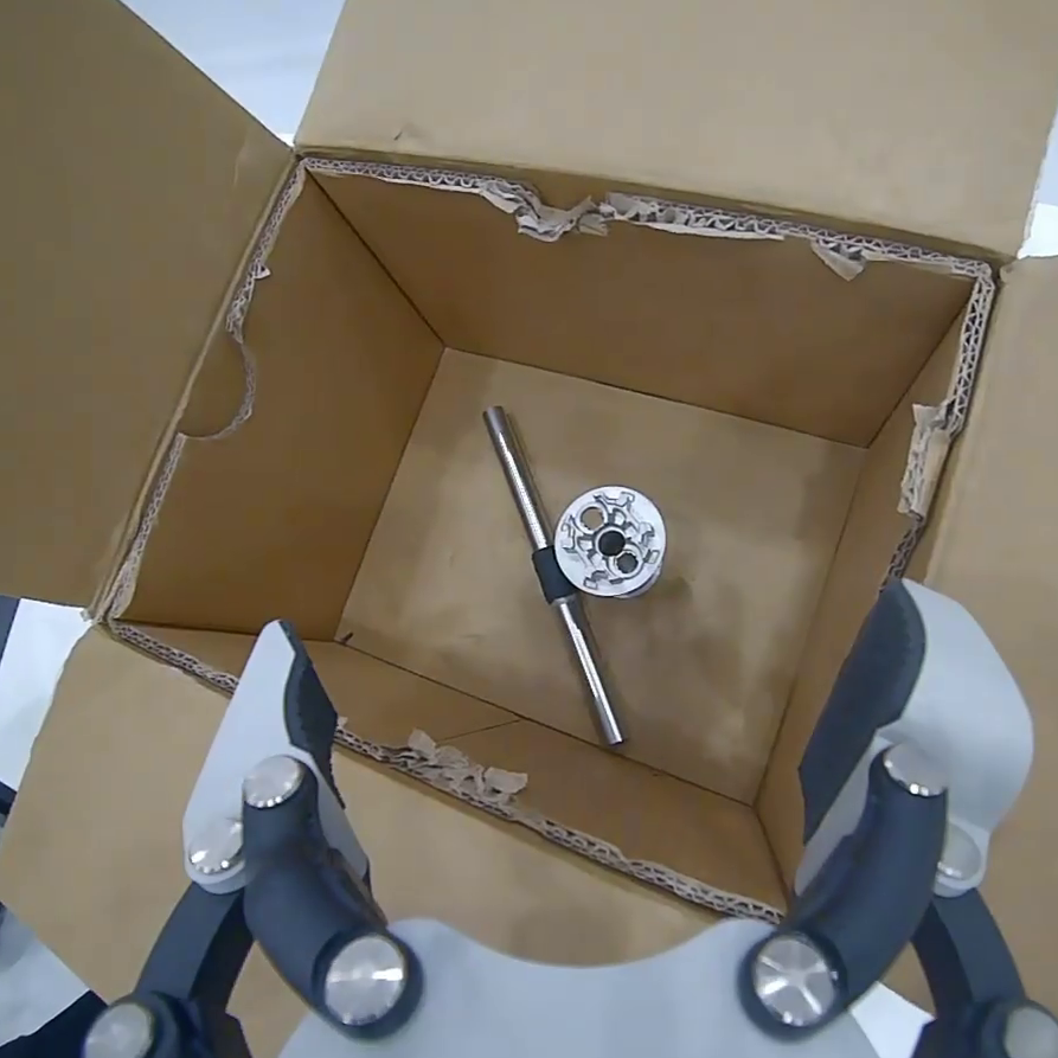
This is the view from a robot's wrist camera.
**Before I do anything, I need to know how wide the silver toothed metal hub at pixel x=609, y=536 is. Measure in inches.**
2.2 inches

**What distance is the shiny metal rod at pixel x=505, y=440 from the camera at, in inches?**
14.5 inches

**Give me the depth of the cardboard box. Measure in inches.**
8.4 inches

